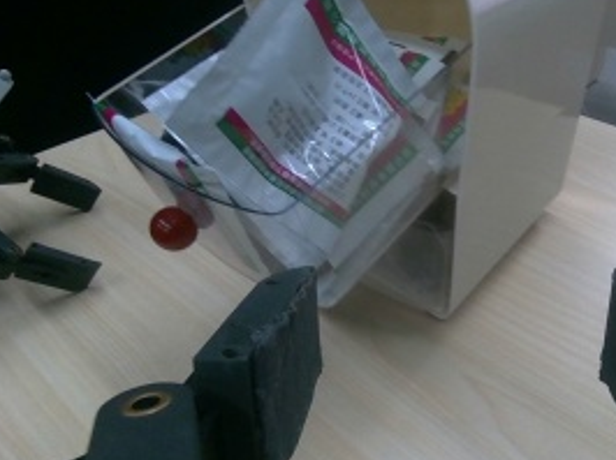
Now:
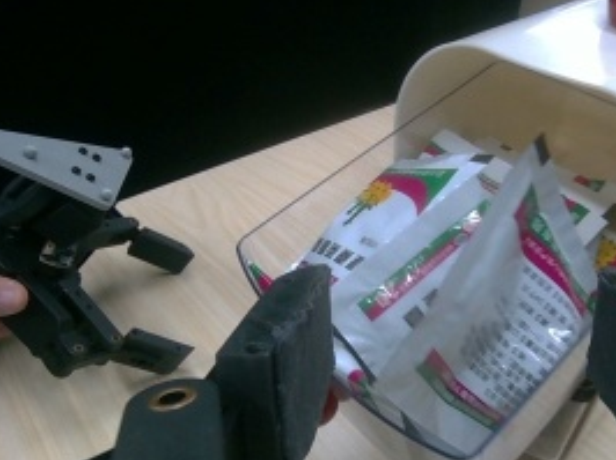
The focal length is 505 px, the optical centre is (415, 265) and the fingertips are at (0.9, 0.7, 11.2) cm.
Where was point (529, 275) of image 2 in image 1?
[340, 74]
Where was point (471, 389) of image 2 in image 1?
[292, 170]
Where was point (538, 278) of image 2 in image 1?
[349, 77]
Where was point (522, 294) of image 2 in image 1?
[335, 91]
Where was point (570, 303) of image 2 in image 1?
[384, 100]
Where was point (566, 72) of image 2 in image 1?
out of view
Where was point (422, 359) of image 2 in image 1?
[220, 115]
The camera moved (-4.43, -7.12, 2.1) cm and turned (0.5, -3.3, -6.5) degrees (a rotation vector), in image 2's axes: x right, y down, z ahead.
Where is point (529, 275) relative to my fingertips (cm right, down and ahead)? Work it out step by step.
In image 1: (340, 74)
Lens distortion: small
Without the rotation = (340, 74) rotated by (-0.5, 3.3, 6.5) degrees = (391, 75)
Parallax in y = 75 - 275 = -200 px
Pixels from centre = 75 - 265 = -190 px
Depth = (focal length · move down - pixels from centre · move ahead) / parallax = (505 · (-7.12) - (-190) · 2.1) / (-200) = (-3595.6 - (-399)) / (-200) = -3196.6 / (-200) = 16.0 cm
Right of the camera = (x - centre x) · depth / focal length = (529 - 415) · 16.0 / 505 = 3.6 cm
Down from the camera = (y - centre y) · depth / focal length = (275 - 265) · 16.0 / 505 = 0.3 cm
From the fingertips = (right, down, depth) - fingertips = (3.6, 0.3, 16.0) - (0.9, 0.7, 11.2) = (2.7, -0.4, 4.8) cm
Between the fingers? no
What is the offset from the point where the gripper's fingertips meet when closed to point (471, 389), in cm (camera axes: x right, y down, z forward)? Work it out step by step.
In image 1: (292, 170)
Lens distortion: small
Without the rotation = (292, 170) rotated by (-0.5, 3.3, 6.5) degrees = (334, 164)
Parallax in y = 164 - 389 = -225 px
Pixels from centre = 164 - 265 = -101 px
Depth = (focal length · move down - pixels from centre · move ahead) / parallax = (505 · (-7.12) - (-101) · 2.1) / (-225) = (-3595.6 - (-212.1)) / (-225) = -3383.5 / (-225) = 15.0 cm
Right of the camera = (x - centre x) · depth / focal length = (471 - 415) · 15.0 / 505 = 1.7 cm
Down from the camera = (y - centre y) · depth / focal length = (389 - 265) · 15.0 / 505 = 3.7 cm
From the fingertips = (right, down, depth) - fingertips = (1.7, 3.7, 15.0) - (0.9, 0.7, 11.2) = (0.8, 3.0, 3.8) cm
Between the fingers? no
